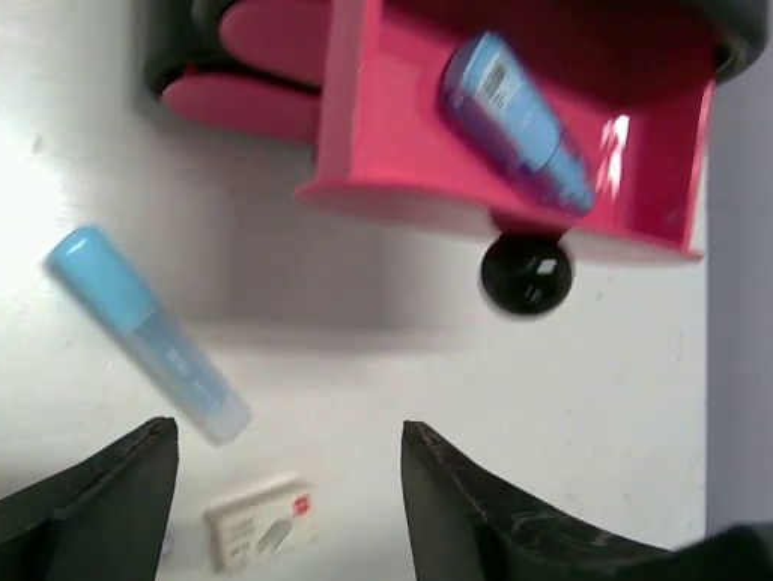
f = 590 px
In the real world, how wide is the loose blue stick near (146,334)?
27 mm
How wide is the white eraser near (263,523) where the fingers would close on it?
34 mm
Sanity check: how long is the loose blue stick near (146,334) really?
119 mm
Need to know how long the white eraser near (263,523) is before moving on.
56 mm
